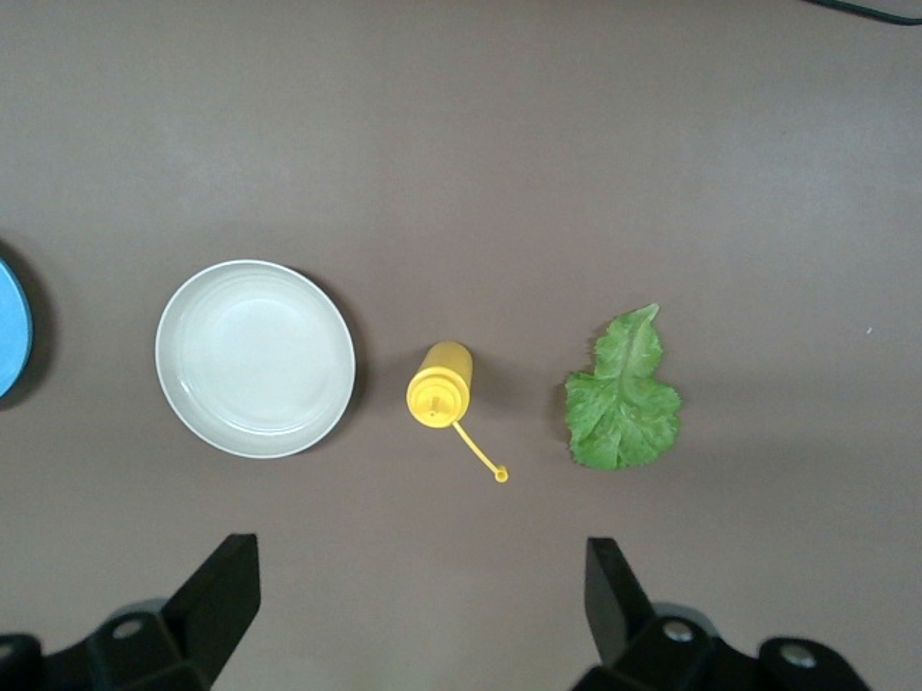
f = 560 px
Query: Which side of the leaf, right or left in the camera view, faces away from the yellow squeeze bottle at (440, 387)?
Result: right
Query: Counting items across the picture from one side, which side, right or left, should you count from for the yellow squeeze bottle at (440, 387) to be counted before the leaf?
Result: left
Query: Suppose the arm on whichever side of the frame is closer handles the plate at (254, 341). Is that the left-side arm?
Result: yes
